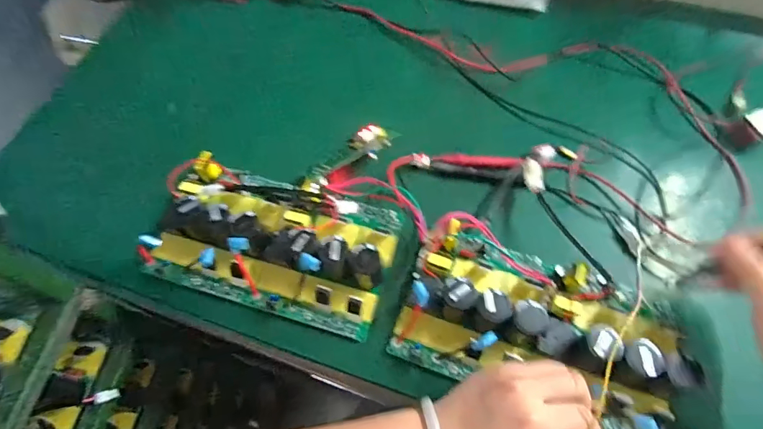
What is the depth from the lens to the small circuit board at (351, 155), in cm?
49.0
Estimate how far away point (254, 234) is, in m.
0.42
